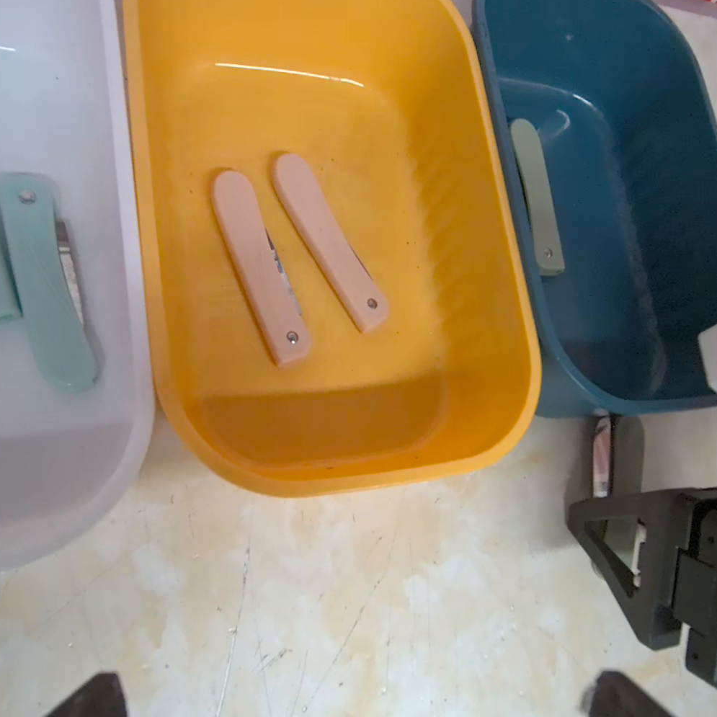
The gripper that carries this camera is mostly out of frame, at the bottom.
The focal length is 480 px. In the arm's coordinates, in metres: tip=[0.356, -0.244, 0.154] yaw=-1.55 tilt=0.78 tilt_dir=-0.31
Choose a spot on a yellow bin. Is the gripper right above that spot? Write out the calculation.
Yellow bin: pixel (344, 81)
Going straight down, the gripper lands at: (257, 618)
Offset right in the image ≈ 0.036 m
Offset up in the image ≈ 0.282 m
Image right, in the arm's axes = (cos(yaw), sin(yaw)) = (cos(-1.55), sin(-1.55)) = (0.021, -1.000)
Image up, in the arm's axes = (-sin(yaw), cos(yaw)) = (1.000, 0.021)
Move = offset right × image right + offset up × image up = 0.036 × (0.021, -1.000) + 0.282 × (1.000, 0.021) = (0.283, -0.030) m
Goal = tip + move = (0.356, -0.244) + (0.283, -0.030) = (0.639, -0.274) m
Length of the move = √(0.283² + (-0.030)²) = 0.285 m
Lined up (within 0.02 m)? 0.285 ≥ 0.02, so no
